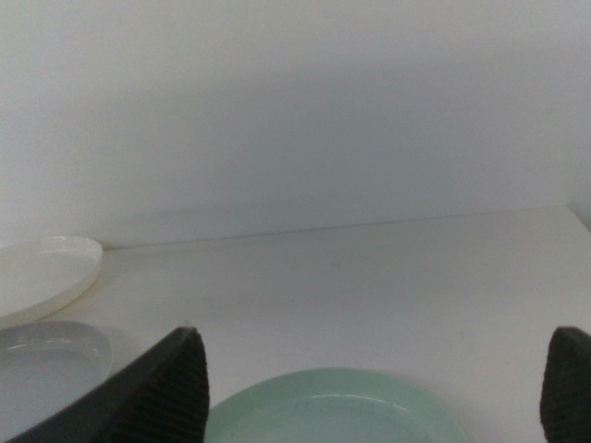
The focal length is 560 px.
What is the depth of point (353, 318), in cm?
48.5
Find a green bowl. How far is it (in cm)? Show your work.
Location: (334, 405)
Edge pixels: (217, 405), (441, 405)
Apparent span = 441 - 217 = 224 px
Real span: about 14.8 cm
Distance from the camera = focal length * real span / apparent span = 560 * 14.8 / 224 = 37.0 cm
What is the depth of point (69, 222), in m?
0.670
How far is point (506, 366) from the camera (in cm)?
40.4
